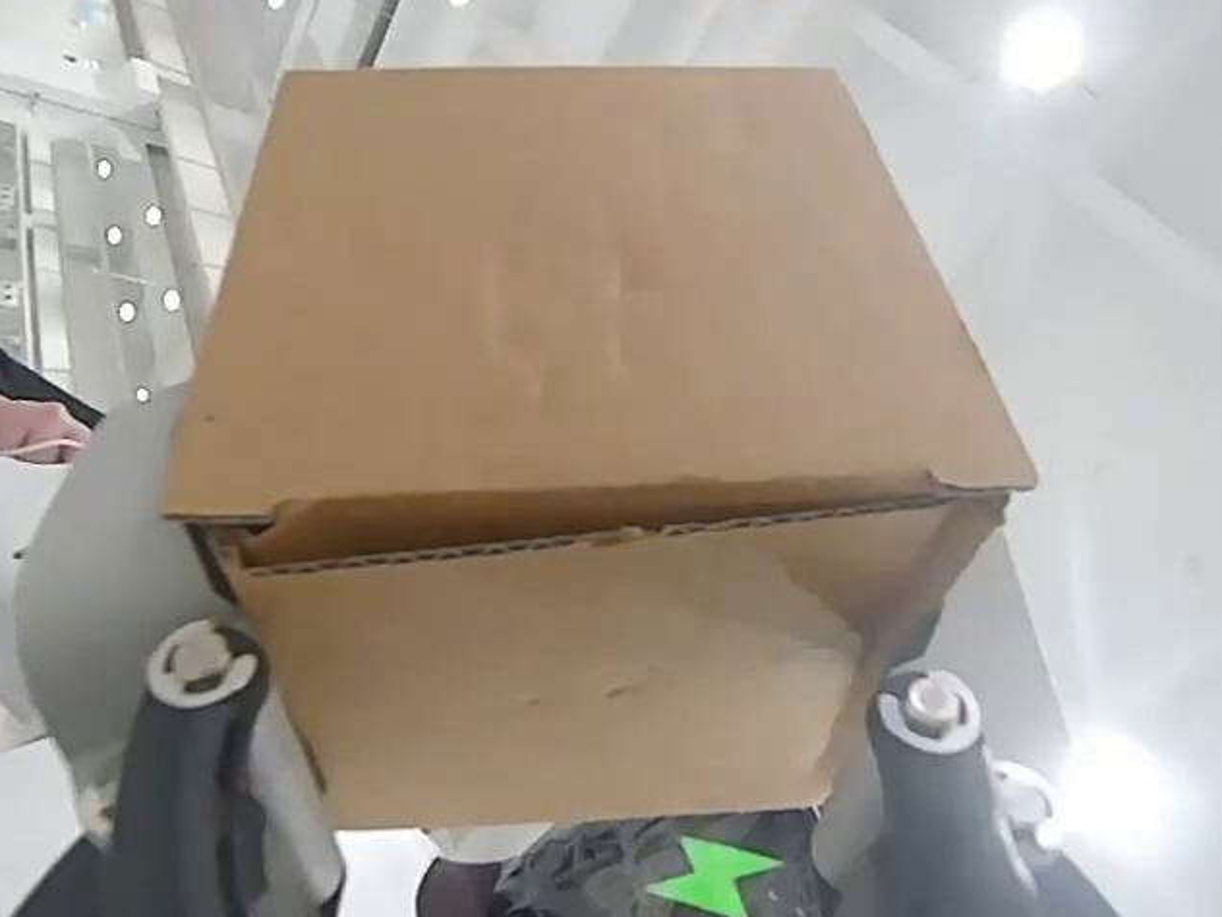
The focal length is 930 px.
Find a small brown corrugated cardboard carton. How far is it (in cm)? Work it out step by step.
Pixel: (596, 426)
Endpoints: (174, 447), (1021, 447)
Size in the image = 1021 - 174 = 847 px
Actual size ≈ 8.0 cm
Depth = focal length · actual size / size in the image = 930 · 8.0 / 847 = 8.8 cm
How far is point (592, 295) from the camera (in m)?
0.099
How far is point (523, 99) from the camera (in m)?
0.126
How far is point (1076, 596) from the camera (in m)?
5.028
